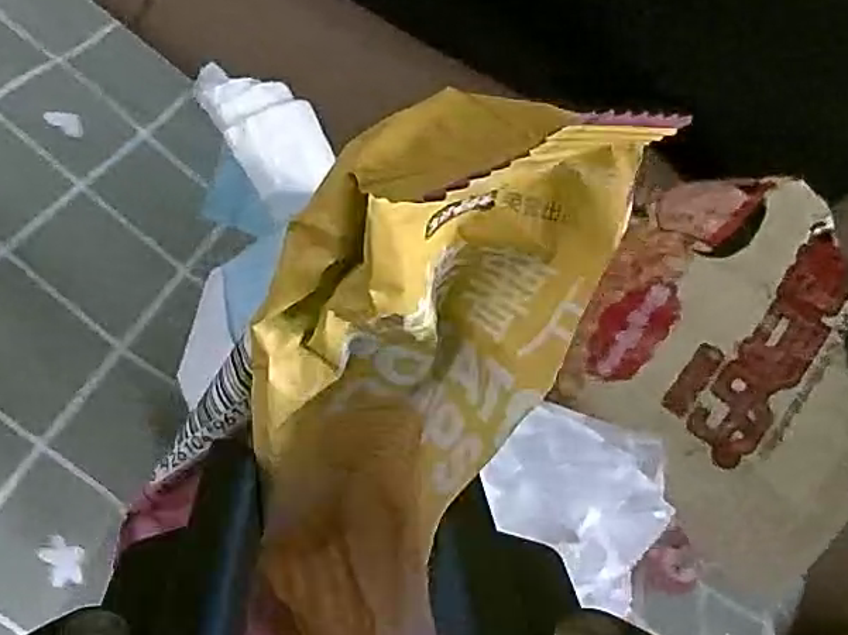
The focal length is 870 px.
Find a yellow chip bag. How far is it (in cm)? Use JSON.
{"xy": [415, 218], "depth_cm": 9.1}
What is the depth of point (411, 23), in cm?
34.6
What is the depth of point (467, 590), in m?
0.09
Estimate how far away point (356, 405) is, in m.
0.11
